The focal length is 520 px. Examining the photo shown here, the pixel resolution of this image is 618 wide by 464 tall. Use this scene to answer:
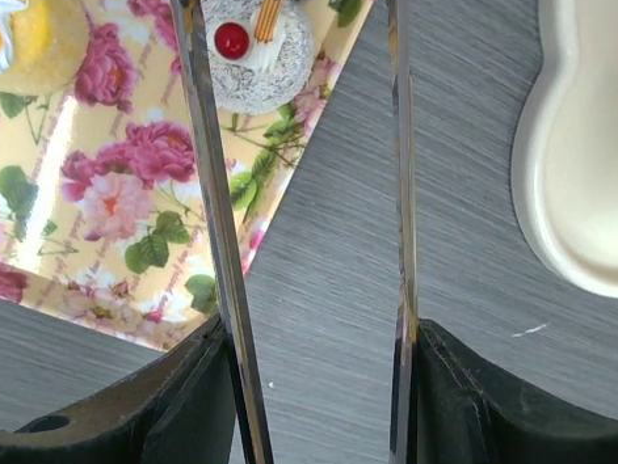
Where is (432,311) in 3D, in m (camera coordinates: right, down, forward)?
(0.071, 0.046, 0.292)

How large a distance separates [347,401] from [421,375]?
191mm

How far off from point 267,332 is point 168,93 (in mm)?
131

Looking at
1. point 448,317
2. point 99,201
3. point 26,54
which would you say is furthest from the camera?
point 448,317

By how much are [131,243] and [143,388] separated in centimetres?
17.8

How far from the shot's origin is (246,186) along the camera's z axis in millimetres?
257

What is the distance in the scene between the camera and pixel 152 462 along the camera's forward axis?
0.238 feet

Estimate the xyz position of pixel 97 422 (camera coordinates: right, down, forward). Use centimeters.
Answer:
(-3.0, 2.7, 7.3)

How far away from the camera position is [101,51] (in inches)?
9.17

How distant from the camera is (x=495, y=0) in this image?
0.254 meters

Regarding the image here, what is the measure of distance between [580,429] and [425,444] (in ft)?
0.197

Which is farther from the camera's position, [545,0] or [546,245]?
[546,245]

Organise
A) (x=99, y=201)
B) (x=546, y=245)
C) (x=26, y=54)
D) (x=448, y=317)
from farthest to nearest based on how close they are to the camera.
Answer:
(x=448, y=317), (x=546, y=245), (x=99, y=201), (x=26, y=54)

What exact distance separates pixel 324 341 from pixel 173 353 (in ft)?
0.608

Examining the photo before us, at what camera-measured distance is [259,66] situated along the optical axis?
0.706ft

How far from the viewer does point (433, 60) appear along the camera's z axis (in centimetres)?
25.8

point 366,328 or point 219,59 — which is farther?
point 366,328

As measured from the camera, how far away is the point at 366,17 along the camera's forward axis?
249 mm

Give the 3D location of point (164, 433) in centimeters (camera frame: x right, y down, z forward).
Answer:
(-2.2, 3.1, 7.7)

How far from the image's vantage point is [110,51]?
233 millimetres

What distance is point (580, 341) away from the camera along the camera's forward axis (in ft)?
1.019

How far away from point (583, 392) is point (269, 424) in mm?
205

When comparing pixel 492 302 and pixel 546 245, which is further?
pixel 492 302
